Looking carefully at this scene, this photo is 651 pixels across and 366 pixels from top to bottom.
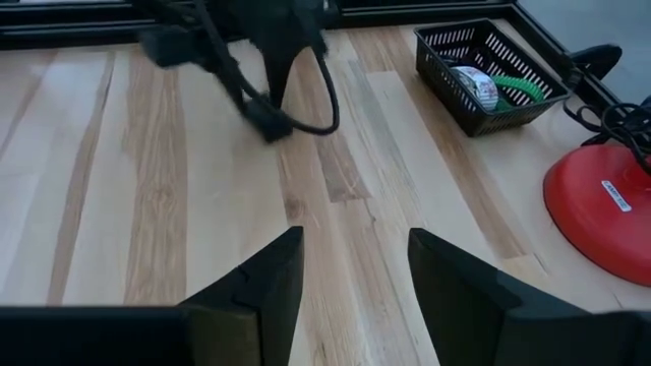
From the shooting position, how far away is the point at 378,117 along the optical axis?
38.4 cm

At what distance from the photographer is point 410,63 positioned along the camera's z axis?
448mm

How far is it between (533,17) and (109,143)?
599 mm

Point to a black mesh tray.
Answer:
(494, 71)

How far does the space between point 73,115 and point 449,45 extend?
453 mm

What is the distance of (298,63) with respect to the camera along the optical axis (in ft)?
1.417

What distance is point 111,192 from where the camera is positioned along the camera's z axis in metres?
0.305

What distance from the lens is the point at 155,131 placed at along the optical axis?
35.1 centimetres

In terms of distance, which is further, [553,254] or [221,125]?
[221,125]

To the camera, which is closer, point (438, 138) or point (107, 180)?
point (107, 180)

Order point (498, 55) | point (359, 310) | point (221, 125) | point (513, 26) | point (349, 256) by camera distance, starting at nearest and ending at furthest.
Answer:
point (359, 310), point (349, 256), point (221, 125), point (498, 55), point (513, 26)

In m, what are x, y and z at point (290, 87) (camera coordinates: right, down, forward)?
(-0.044, -0.120, 0.405)

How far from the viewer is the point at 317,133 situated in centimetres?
36.1

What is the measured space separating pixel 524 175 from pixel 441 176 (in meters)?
0.091

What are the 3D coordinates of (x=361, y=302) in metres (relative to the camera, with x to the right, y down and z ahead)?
(0.028, 0.093, 0.263)

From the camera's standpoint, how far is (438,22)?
0.510 metres

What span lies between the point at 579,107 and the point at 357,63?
0.287 m

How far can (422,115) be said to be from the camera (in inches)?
15.37
